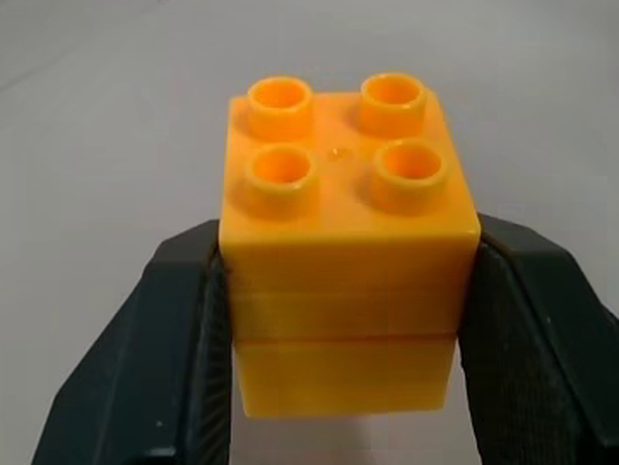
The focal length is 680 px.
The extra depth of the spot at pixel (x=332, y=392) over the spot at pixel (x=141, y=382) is 41 millimeters.
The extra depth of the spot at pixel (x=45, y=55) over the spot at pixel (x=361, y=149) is 130 millimeters.
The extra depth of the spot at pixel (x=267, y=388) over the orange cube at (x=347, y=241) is 22 millimeters.
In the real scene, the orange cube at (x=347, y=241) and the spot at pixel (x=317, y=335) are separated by 18 millimeters, point to point.
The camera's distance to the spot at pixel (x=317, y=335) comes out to 94 millimeters.
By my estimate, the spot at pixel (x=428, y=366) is 101 millimeters from the camera.
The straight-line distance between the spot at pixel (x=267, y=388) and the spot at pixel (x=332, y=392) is 10 millimeters.
